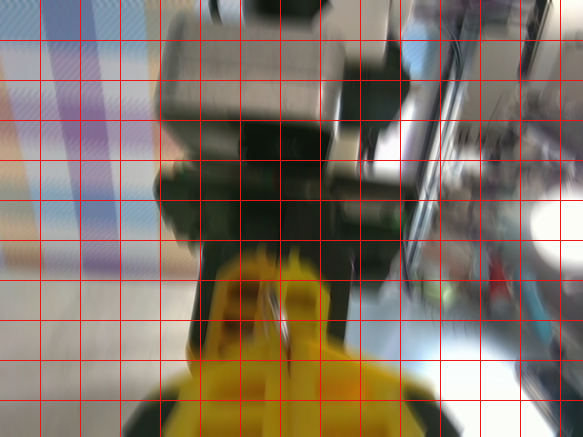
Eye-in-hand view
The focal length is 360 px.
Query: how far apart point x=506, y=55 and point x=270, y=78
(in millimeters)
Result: About 4455 mm apart.
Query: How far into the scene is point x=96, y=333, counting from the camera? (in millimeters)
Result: Roughly 592 mm from the viewpoint.
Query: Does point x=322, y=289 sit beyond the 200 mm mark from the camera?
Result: No.
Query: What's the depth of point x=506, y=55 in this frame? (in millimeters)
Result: The depth is 3579 mm.
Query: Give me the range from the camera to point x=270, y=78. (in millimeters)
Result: Around 78 mm.
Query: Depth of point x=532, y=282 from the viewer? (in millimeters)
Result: Point x=532, y=282 sits about 805 mm away.
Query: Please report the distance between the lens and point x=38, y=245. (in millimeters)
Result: Its depth is about 803 mm.
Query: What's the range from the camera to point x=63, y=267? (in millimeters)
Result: About 826 mm.
